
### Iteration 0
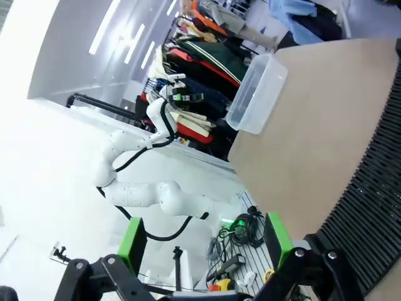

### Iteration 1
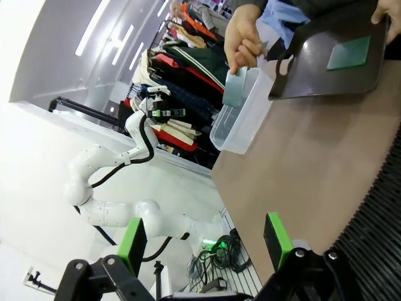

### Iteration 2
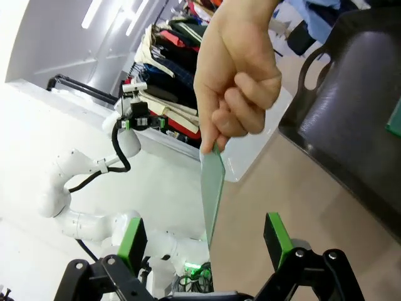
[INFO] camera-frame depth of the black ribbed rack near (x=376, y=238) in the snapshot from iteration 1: 26 centimetres
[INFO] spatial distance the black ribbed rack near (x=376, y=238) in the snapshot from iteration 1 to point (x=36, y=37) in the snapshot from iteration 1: 252 centimetres
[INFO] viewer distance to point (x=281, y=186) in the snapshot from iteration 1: 56 centimetres
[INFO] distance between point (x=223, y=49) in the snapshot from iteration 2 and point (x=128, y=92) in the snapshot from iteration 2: 55 centimetres
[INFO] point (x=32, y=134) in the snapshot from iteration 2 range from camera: 166 centimetres
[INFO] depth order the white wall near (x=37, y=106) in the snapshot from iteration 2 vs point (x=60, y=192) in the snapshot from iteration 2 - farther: The white wall near (x=37, y=106) in the snapshot from iteration 2
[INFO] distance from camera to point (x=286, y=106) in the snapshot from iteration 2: 54 centimetres
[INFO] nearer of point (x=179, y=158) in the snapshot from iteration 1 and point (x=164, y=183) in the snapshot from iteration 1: Point (x=164, y=183) in the snapshot from iteration 1
